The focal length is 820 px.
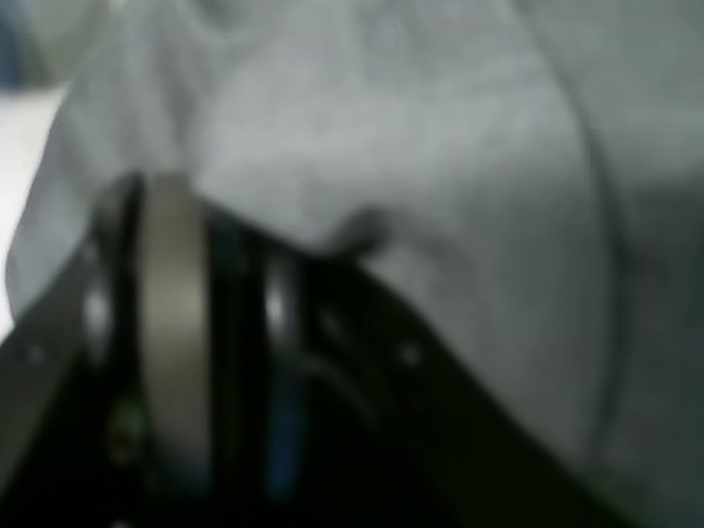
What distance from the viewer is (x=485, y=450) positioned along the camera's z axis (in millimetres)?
75

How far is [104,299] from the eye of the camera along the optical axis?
3.49 inches

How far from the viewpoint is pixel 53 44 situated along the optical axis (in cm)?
19.2

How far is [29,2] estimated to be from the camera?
19.1 centimetres

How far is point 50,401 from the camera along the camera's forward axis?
0.075 m

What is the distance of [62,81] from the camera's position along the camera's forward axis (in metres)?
0.193

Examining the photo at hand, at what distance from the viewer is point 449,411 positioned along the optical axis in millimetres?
81

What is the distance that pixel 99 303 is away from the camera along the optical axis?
8.8cm
